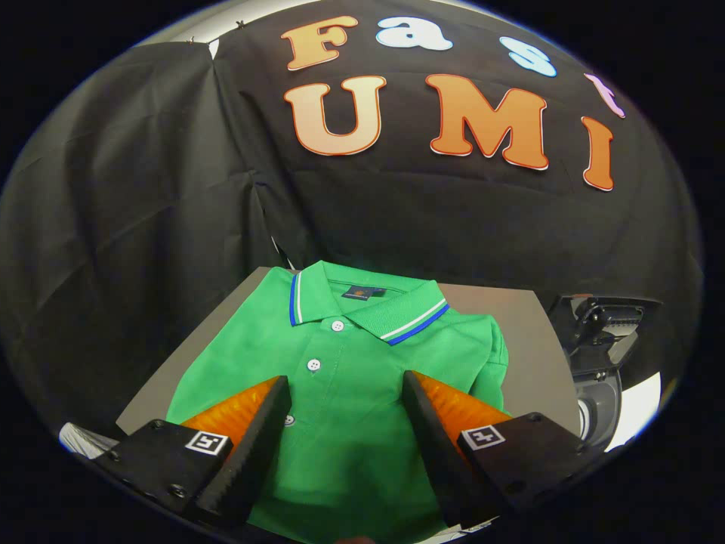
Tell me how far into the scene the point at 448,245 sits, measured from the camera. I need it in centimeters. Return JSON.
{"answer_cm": 81}

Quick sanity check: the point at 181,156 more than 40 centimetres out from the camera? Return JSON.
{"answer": true}

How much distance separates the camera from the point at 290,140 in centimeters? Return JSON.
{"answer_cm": 73}

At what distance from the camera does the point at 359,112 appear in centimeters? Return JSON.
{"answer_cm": 63}

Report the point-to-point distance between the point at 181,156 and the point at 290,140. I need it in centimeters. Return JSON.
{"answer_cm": 39}

